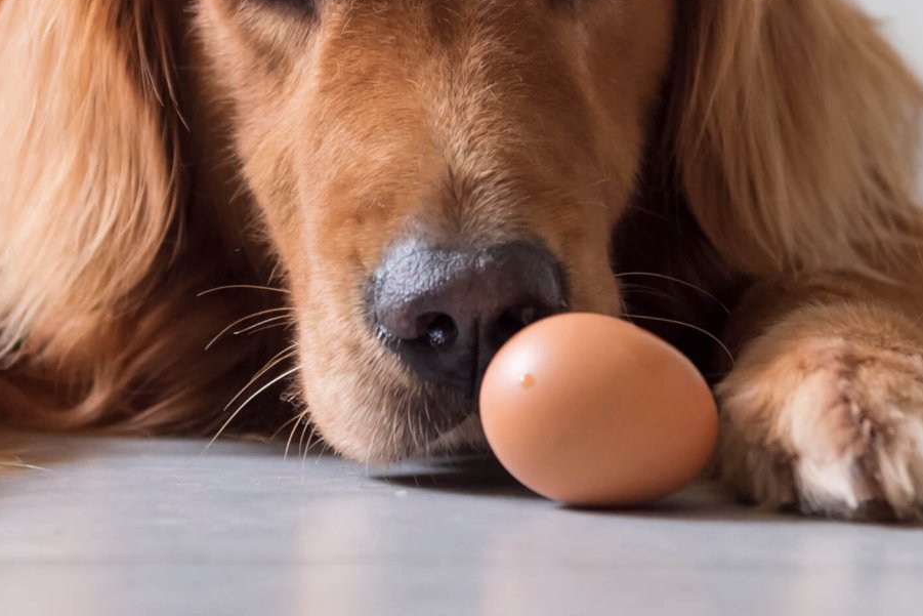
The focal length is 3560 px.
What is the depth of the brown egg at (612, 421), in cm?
79.6
